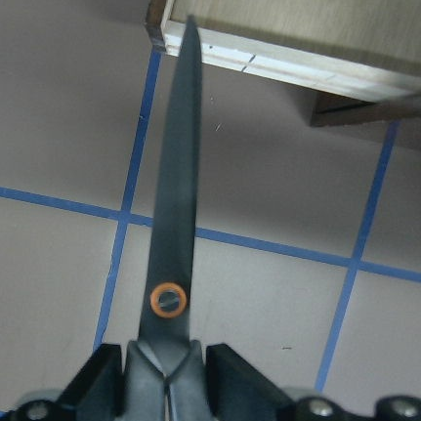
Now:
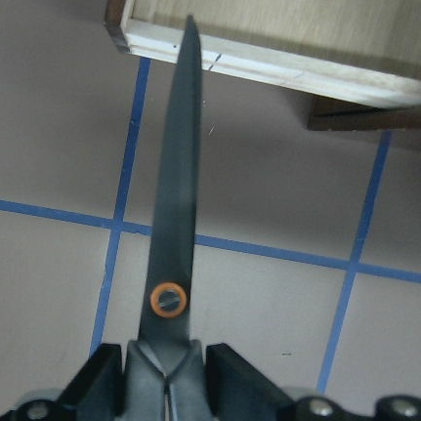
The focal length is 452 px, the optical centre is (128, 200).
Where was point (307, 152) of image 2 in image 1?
[311, 151]
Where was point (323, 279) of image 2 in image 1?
[325, 276]
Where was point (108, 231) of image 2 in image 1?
[116, 222]
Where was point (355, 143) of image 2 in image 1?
[359, 142]
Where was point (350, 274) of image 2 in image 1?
[351, 272]
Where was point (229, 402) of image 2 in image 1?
on the gripper
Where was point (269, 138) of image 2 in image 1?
[274, 135]
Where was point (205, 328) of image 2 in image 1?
[207, 321]
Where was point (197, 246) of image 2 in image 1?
[201, 240]
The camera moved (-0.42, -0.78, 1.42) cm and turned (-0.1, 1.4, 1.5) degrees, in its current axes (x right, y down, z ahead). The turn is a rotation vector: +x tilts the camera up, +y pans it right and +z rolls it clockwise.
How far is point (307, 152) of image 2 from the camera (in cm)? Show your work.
In image 1: (311, 151)
Lens distortion: small
With the camera's turn undone = (311, 151) rotated by (0.1, -1.4, -1.5) degrees = (297, 146)
Parallax in x = 297 − 307 = -10 px
Pixels from centre = 297 − 128 = 169 px
Depth = (focal length × move right − pixels from centre × move ahead) / parallax = (452 × (-0.42) − 169 × 1.42) / (-10) = (-189.84 − 239.98) / (-10) = -429.82 / (-10) = 43.0 cm
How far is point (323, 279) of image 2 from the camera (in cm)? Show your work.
In image 1: (325, 276)
Lens distortion: small
With the camera's turn undone = (325, 276) rotated by (0.1, -1.4, -1.5) degrees = (314, 269)
Parallax in y = 269 − 279 = -10 px
Pixels from centre = 269 − 200 = 69 px
Depth = (focal length × move down − pixels from centre × move ahead) / parallax = (452 × (-0.78) − 69 × 1.42) / (-10) = (-352.56 − 97.98) / (-10) = -450.54 / (-10) = 45.1 cm
